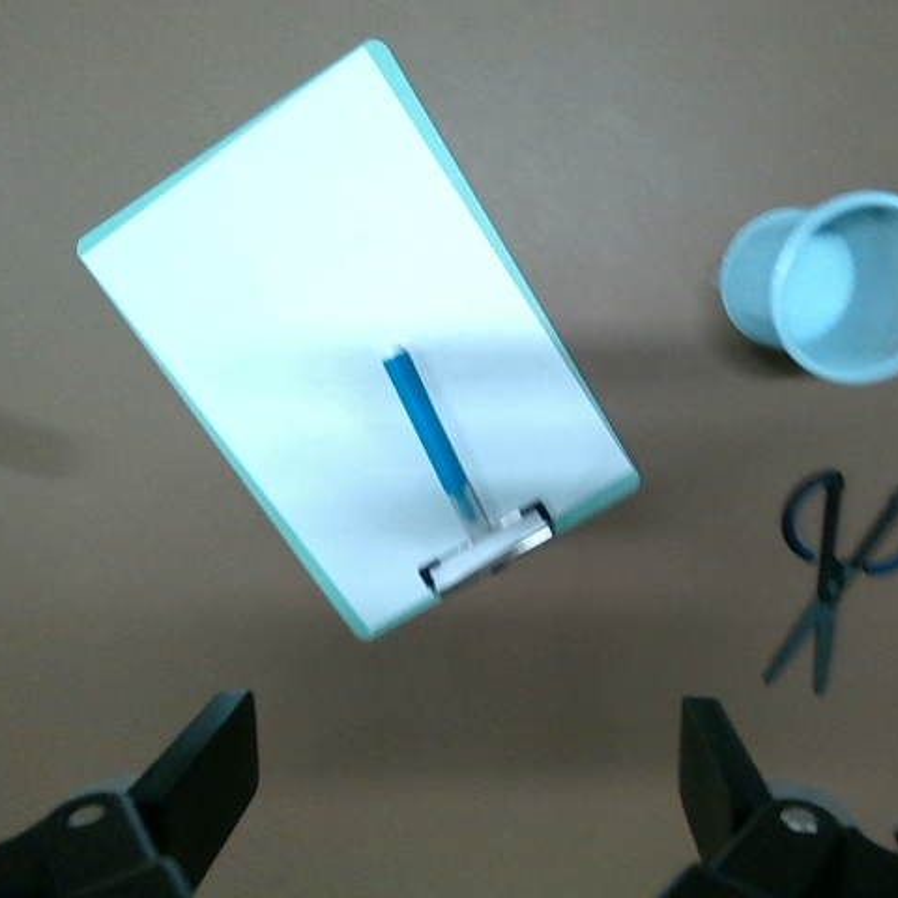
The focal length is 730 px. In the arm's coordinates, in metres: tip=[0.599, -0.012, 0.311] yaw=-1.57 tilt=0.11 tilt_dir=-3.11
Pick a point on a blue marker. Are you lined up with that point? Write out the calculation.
Blue marker: pixel (399, 365)
Going straight down, the gripper lands at: (499, 436)
Error right in the picture: about -0.060 m
Error up in the picture: about 0.048 m
Picture right, in the arm's axes = (cos(yaw), sin(yaw)) = (cos(-1.57), sin(-1.57)) = (0.001, -1.000)
Picture up, in the arm's axes = (-sin(yaw), cos(yaw)) = (1.000, 0.001)
Move = error right * picture right + error up * picture up = -0.060 * (0.001, -1.000) + 0.048 * (1.000, 0.001) = (0.048, 0.060) m
New position = tip + move = (0.599, -0.012) + (0.048, 0.060) = (0.647, 0.048) m
Length of the move = sqrt(0.048^2 + 0.060^2) = 0.077 m
Lined up (within 0.02 m)? 0.077 >= 0.02, so no
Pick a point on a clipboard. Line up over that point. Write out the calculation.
Clipboard: pixel (324, 238)
Going straight down, the gripper lands at: (499, 436)
Error right in the picture: about -0.103 m
Error up in the picture: about 0.123 m
Picture right, in the arm's axes = (cos(yaw), sin(yaw)) = (cos(-1.57), sin(-1.57)) = (0.001, -1.000)
Picture up, in the arm's axes = (-sin(yaw), cos(yaw)) = (1.000, 0.001)
Move = error right * picture right + error up * picture up = -0.103 * (0.001, -1.000) + 0.123 * (1.000, 0.001) = (0.123, 0.103) m
New position = tip + move = (0.599, -0.012) + (0.123, 0.103) = (0.722, 0.091) m
Length of the move = sqrt(0.123^2 + 0.103^2) = 0.160 m
Lined up already (within 0.02 m)? 0.160 >= 0.02, so no
